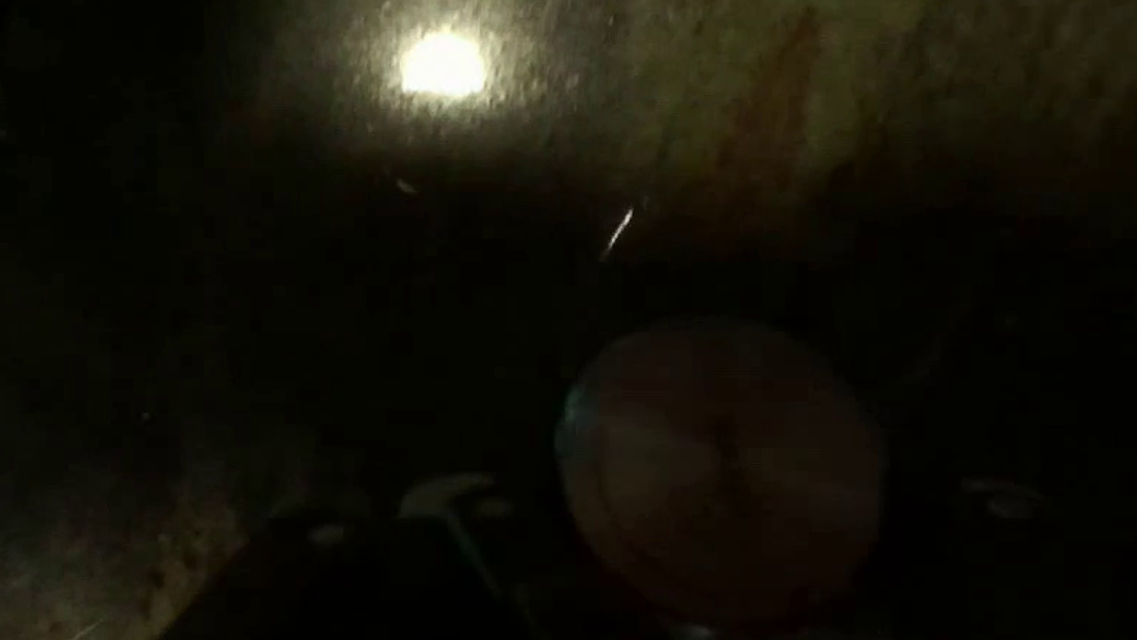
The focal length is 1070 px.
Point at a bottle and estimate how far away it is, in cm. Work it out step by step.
Position in the image: (723, 470)
Endpoints: (582, 374), (861, 565)
Size in pixels = sqrt((861 - 582)^2 + (565 - 374)^2) = 338 px
True size ≈ 4.5 cm
Distance = focal length * true size / size in pixels = 1070 * 4.5 / 338 = 14.2 cm
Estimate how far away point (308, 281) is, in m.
0.384
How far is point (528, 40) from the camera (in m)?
0.359
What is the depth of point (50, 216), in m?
0.398
